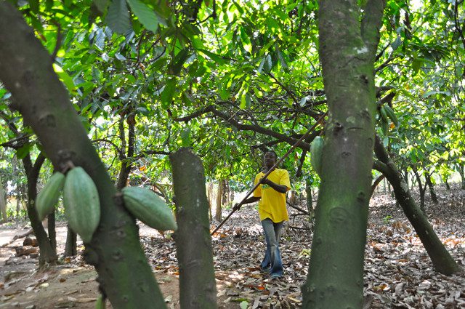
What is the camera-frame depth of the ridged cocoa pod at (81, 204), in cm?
77.0
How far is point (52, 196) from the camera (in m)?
0.880
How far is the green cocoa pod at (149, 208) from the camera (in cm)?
85.5
